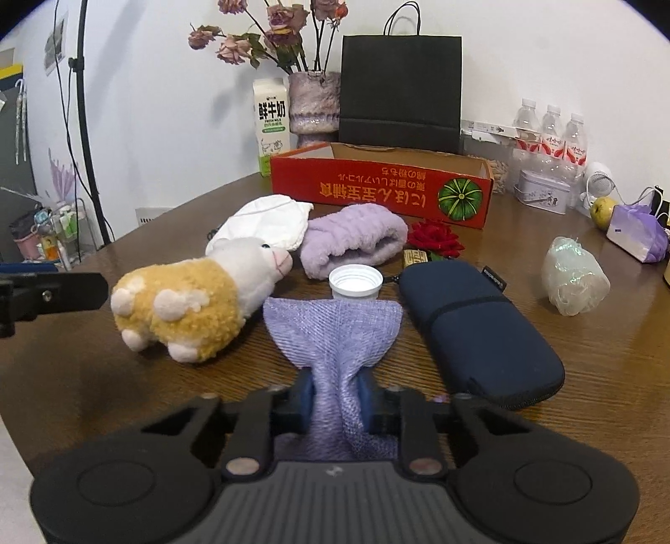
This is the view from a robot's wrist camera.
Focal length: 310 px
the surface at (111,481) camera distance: 4.1 centimeters.
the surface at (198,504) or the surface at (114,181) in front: The surface at (198,504).
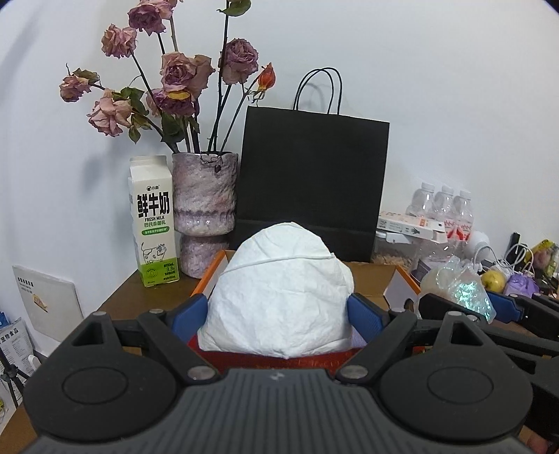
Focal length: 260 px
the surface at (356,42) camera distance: 44.3 centimeters.
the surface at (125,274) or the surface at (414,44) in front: The surface at (414,44).
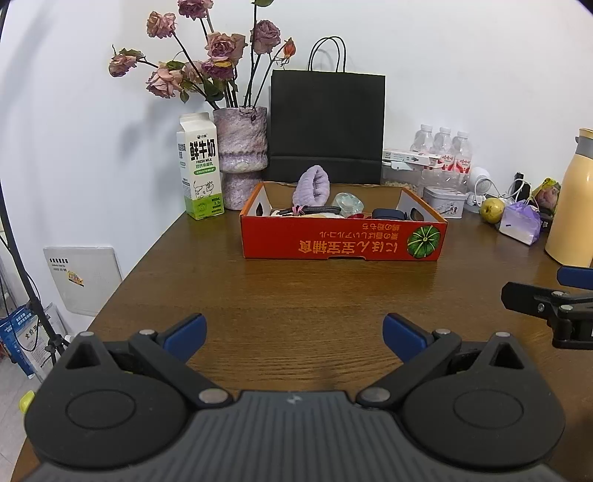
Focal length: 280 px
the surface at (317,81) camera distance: 51.9 centimeters.
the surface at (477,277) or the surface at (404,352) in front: The surface at (404,352).
